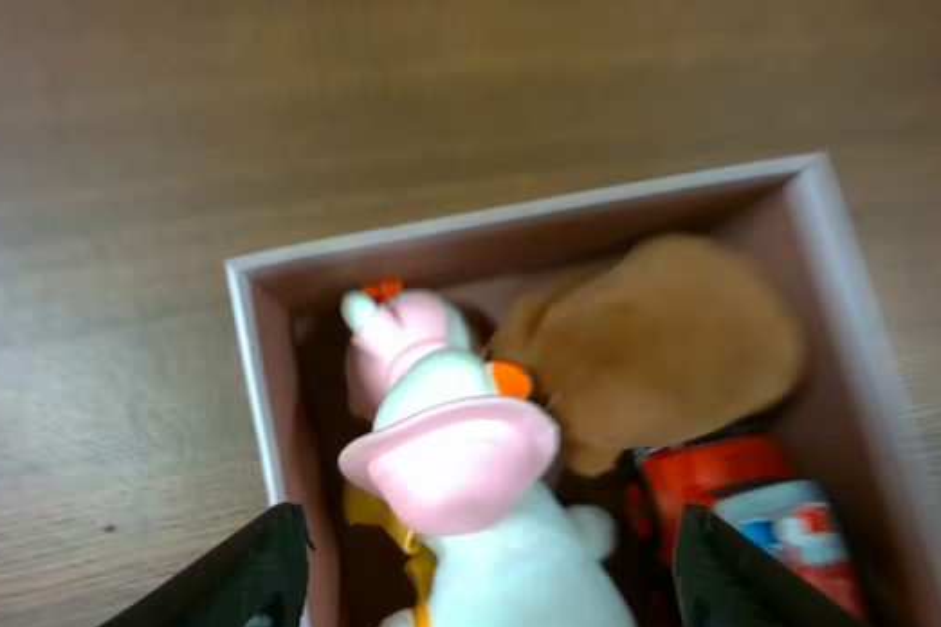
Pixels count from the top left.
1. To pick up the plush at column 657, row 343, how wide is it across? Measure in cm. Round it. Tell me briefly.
8 centimeters wide.
